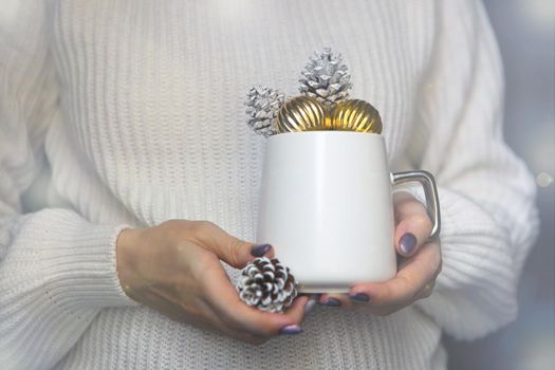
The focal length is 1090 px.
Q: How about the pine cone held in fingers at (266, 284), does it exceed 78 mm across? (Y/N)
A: N
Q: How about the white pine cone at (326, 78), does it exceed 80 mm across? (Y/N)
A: N
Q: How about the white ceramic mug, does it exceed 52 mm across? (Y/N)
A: Y
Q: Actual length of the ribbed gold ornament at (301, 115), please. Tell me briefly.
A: It comes to about 35 mm.
